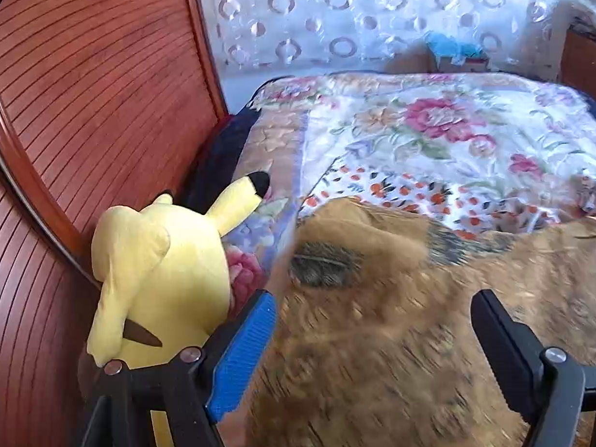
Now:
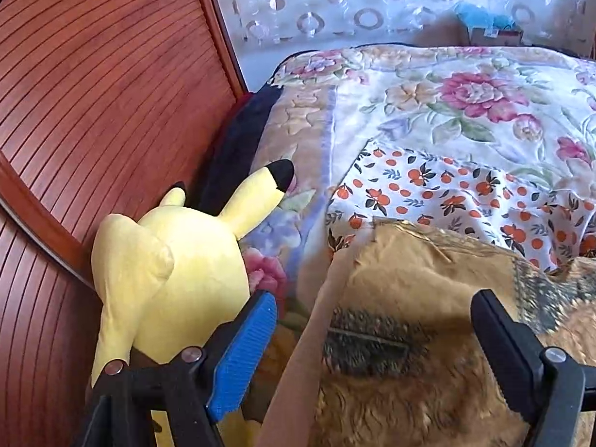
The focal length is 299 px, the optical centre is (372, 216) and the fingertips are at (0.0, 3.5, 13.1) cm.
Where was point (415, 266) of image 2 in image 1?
[354, 221]
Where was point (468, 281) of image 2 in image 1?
[393, 232]
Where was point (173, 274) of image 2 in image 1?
[169, 253]
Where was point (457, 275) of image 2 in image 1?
[386, 229]
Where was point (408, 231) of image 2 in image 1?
[352, 204]
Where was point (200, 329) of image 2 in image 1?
[187, 306]
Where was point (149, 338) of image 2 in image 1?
[143, 308]
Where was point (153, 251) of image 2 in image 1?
[152, 231]
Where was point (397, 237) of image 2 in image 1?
[343, 205]
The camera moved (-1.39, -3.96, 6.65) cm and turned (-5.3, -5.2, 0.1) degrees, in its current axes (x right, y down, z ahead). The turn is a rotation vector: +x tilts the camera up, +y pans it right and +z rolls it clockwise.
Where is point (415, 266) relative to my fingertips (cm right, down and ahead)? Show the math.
In image 1: (354, 221)
Lens distortion: small
With the camera's turn undone = (354, 221) rotated by (5.3, 5.2, -0.1) degrees = (381, 193)
Parallax in y = 193 - 266 = -73 px
Pixels from centre = 193 - 216 = -23 px
Depth = (focal length * move down - pixels from centre * move ahead) / parallax = (299 * (-3.96) - (-23) * 6.65) / (-73) = (-1184.04 - (-152.95)) / (-73) = -1031.09 / (-73) = 14.1 cm
Right of the camera = (x - centre x) * depth / focal length = (415 - 372) * 14.1 / 299 = 2.0 cm
Down from the camera = (y - centre y) * depth / focal length = (266 - 216) * 14.1 / 299 = 2.4 cm
Offset = (right, down, depth) - fingertips = (2.0, 2.4, 14.1) - (0.0, 3.5, 13.1) = (2.0, -1.1, 1.0) cm
Would the fingertips close on that exact spot? maybe
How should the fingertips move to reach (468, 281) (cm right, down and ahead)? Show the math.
In image 1: (393, 232)
Lens distortion: small
With the camera's turn undone = (393, 232) rotated by (5.3, 5.2, -0.1) degrees = (421, 204)
Parallax in y = 204 - 281 = -77 px
Pixels from centre = 204 - 216 = -12 px
Depth = (focal length * move down - pixels from centre * move ahead) / parallax = (299 * (-3.96) - (-12) * 6.65) / (-77) = (-1184.04 - (-79.8)) / (-77) = -1104.24 / (-77) = 14.3 cm
Right of the camera ≈ 4.8 cm
Down from the camera ≈ 3.3 cm
Offset = (right, down, depth) - fingertips = (4.8, 3.3, 14.3) - (0.0, 3.5, 13.1) = (4.8, -0.2, 1.2) cm
Would the fingertips close on that exact spot? maybe
